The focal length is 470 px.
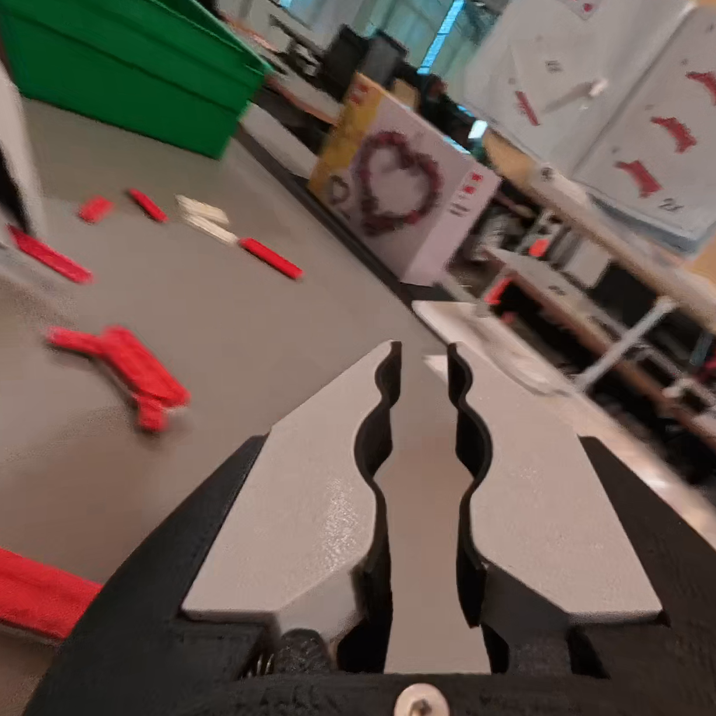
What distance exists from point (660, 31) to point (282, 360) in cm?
40.9

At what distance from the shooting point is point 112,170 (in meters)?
0.381

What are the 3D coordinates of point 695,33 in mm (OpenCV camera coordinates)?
(274, -259, 359)

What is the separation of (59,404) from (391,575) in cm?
14.8

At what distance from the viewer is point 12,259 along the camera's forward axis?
0.831 ft

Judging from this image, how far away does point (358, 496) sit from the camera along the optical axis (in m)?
0.081

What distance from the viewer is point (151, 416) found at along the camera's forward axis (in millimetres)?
203

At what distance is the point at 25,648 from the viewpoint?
133mm

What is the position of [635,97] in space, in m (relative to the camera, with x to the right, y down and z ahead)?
(0.234, -0.215, 0.376)

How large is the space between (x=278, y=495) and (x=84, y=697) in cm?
3.5

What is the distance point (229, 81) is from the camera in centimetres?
46.6

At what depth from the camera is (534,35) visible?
1.302 ft

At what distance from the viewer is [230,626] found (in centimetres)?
6.4
